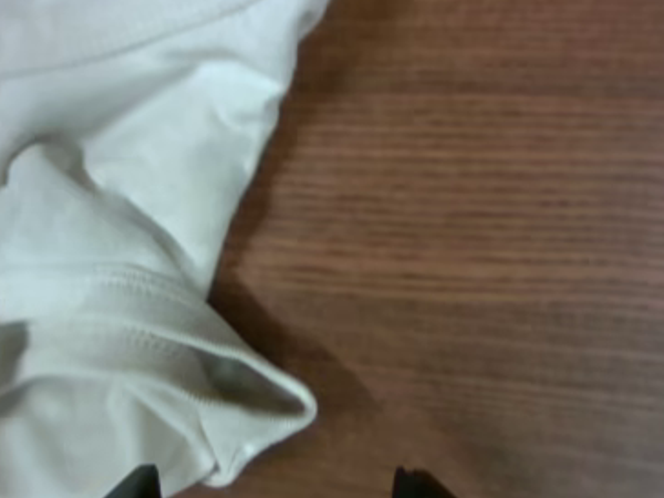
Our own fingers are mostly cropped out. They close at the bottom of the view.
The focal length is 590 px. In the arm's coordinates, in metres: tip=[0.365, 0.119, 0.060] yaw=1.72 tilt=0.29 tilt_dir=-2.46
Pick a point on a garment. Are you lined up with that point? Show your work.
Garment: pixel (8, 362)
Going straight down, the gripper lands at: (330, 359)
Offset right in the picture ~ -0.094 m
Offset up in the picture ~ -0.003 m
Picture right, in the arm's axes = (cos(yaw), sin(yaw)) = (cos(1.72), sin(1.72)) = (-0.149, 0.989)
Picture up, in the arm's axes = (-sin(yaw), cos(yaw)) = (-0.989, -0.149)
Move = offset right * picture right + offset up * picture up = -0.094 * (-0.149, 0.989) + (-0.003) * (-0.989, -0.149) = (0.017, -0.093) m
New position = tip + move = (0.365, 0.119) + (0.017, -0.093) = (0.382, 0.026) m
Length of the move = sqrt(0.017**2 + (-0.093)**2) = 0.095 m
Lined up (within 0.02 m)? 0.095 >= 0.02, so no
